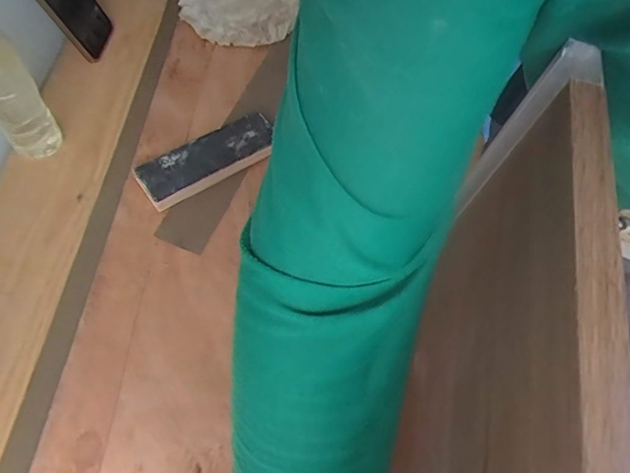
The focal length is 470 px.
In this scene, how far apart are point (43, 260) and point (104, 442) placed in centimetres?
21.4

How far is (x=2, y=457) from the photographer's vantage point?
441 millimetres

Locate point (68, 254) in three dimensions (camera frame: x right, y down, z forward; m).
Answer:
(-0.279, 0.020, 0.527)

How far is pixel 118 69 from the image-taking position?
2.138 feet

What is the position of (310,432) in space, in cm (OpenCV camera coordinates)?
(-0.2, 10.0, 23.8)

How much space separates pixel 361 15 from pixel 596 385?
0.164 meters

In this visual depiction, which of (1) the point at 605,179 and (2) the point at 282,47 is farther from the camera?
(2) the point at 282,47

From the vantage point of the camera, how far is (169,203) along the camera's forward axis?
0.547 m

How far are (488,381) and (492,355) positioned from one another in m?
0.014

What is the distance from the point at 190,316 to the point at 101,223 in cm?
17.1

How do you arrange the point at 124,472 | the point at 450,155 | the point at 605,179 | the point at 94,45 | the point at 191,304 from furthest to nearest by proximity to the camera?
1. the point at 94,45
2. the point at 191,304
3. the point at 124,472
4. the point at 605,179
5. the point at 450,155

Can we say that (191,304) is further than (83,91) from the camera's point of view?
No

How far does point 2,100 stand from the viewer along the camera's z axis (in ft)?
1.622

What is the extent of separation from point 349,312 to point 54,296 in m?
0.403

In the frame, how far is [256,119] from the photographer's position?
59.7 centimetres

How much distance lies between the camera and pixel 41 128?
556mm

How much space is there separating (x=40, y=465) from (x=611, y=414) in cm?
45.4

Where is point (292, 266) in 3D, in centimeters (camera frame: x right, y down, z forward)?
(-1.1, 1.4, 22.4)

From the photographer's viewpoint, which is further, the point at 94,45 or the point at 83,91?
the point at 94,45

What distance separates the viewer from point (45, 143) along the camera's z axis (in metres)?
0.571

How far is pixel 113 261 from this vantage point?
520 millimetres

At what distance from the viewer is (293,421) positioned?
23.5 cm

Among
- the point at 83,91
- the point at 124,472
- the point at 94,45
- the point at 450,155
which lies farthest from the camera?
the point at 94,45
